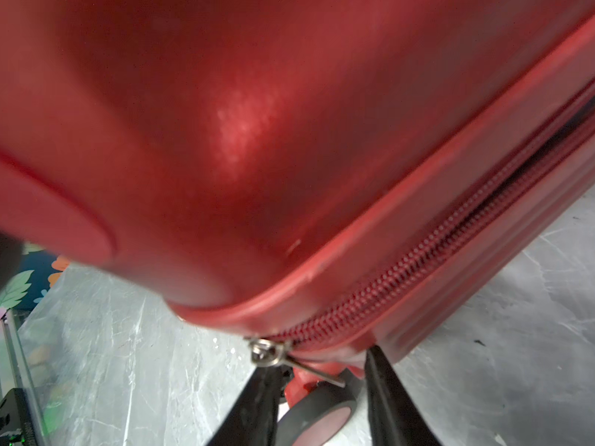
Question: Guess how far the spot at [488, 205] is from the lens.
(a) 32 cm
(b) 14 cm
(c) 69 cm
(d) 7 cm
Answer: d

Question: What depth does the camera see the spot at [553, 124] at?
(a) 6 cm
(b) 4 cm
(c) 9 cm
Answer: a

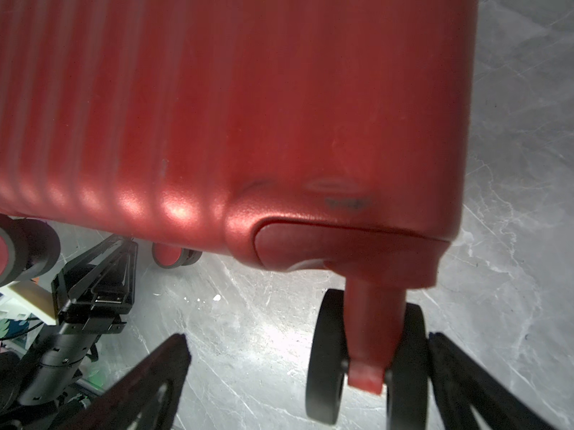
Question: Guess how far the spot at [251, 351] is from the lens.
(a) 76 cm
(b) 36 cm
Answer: b

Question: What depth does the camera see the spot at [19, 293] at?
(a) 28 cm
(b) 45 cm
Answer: a

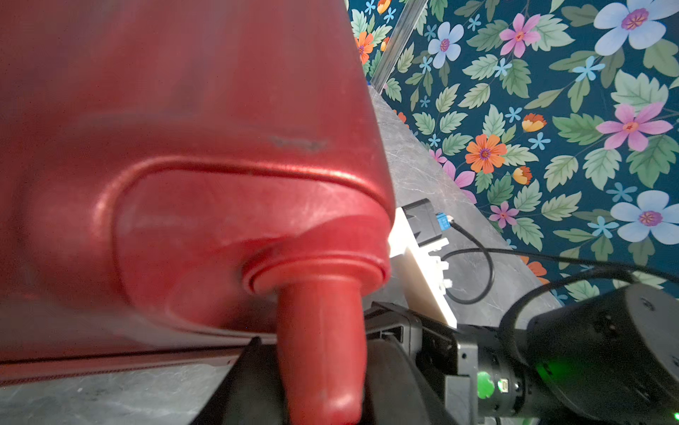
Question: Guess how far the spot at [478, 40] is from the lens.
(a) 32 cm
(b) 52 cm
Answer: b

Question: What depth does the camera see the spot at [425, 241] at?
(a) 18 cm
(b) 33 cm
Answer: a

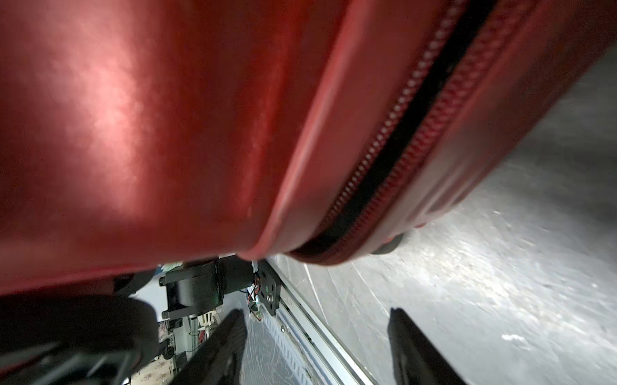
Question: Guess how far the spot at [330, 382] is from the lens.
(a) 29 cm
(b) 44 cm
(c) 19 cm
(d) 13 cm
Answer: a

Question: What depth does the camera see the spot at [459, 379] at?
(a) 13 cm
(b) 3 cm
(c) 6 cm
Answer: c

